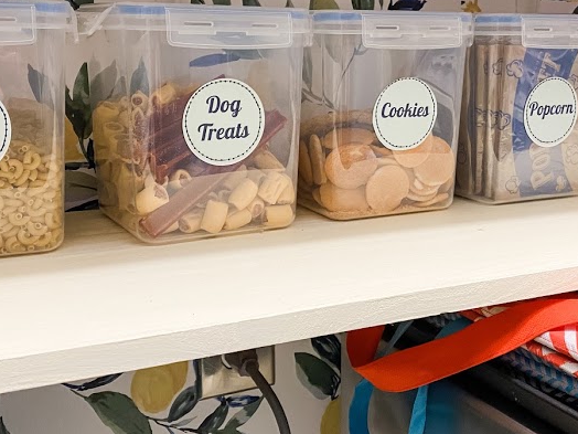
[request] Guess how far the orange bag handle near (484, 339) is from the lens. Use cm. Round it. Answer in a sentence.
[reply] The range from the camera to the orange bag handle near (484, 339) is 86 centimeters.
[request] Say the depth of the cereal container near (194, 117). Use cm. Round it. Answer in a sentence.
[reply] The cereal container near (194, 117) lies at roughly 85 centimeters from the camera.
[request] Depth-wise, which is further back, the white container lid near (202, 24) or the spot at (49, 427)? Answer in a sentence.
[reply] As for the white container lid near (202, 24) and the spot at (49, 427), the farther away is the spot at (49, 427).
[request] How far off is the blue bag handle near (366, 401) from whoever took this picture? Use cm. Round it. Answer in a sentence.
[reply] Measured from the camera, the blue bag handle near (366, 401) is 100 centimeters away.
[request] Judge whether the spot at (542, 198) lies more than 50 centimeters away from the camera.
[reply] Yep
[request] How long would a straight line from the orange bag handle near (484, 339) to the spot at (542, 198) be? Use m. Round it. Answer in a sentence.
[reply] Measured point to point, the orange bag handle near (484, 339) and the spot at (542, 198) are 0.21 meters apart.
